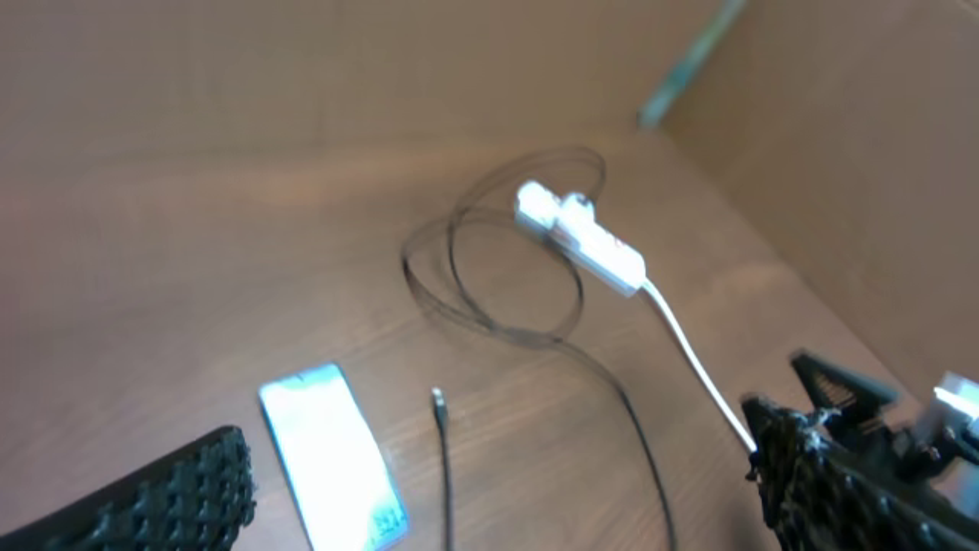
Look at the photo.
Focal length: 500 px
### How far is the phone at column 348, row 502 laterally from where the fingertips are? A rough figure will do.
118 mm left

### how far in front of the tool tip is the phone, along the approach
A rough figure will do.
Approximately 215 mm

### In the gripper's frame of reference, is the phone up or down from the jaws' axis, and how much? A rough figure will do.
277 mm down

